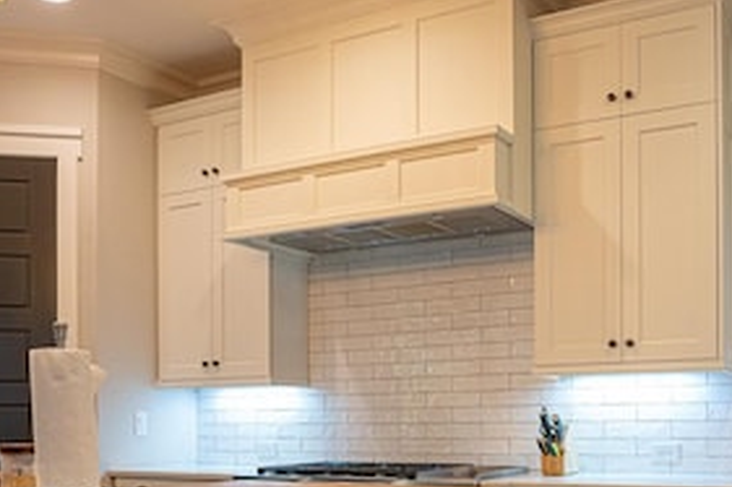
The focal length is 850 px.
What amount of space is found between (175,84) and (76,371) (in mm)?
3733

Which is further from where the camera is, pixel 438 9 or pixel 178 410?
pixel 178 410

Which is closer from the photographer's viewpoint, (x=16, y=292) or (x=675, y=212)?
(x=675, y=212)

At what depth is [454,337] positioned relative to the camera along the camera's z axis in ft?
13.4

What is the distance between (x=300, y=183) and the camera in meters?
3.99

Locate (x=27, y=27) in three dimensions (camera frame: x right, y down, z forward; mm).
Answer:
(-1639, -1040, 4617)

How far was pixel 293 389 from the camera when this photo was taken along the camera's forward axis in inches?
182

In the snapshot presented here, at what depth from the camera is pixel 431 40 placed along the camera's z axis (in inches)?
148

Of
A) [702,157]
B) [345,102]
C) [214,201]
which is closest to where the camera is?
[702,157]

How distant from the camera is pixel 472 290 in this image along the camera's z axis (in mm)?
4078

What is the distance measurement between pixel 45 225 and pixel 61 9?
1059mm

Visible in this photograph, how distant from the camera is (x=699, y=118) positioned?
3291 millimetres

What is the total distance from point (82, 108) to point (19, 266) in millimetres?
884

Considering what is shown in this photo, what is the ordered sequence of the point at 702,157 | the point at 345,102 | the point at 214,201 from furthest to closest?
the point at 214,201 > the point at 345,102 > the point at 702,157

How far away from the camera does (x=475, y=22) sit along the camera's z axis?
3658 mm

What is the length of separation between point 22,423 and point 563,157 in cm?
296

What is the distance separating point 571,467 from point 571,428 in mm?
178

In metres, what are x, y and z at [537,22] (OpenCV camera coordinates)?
(0.75, -0.93, 3.70)

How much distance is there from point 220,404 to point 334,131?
6.08ft

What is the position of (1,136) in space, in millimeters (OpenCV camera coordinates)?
(-1821, -516, 4696)

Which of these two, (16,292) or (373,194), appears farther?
(16,292)

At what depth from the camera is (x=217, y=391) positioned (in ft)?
16.3

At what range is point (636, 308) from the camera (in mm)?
3327
